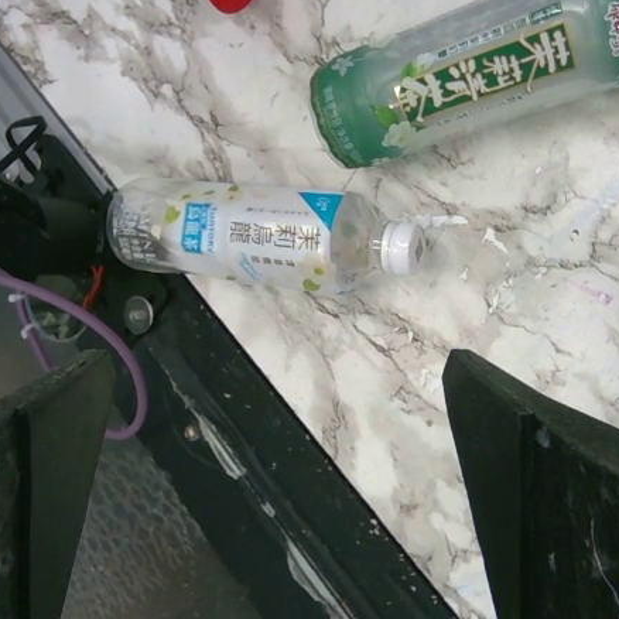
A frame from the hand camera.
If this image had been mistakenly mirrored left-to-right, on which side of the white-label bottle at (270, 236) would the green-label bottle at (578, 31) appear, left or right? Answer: left
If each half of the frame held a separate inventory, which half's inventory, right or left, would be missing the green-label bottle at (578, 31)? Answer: left
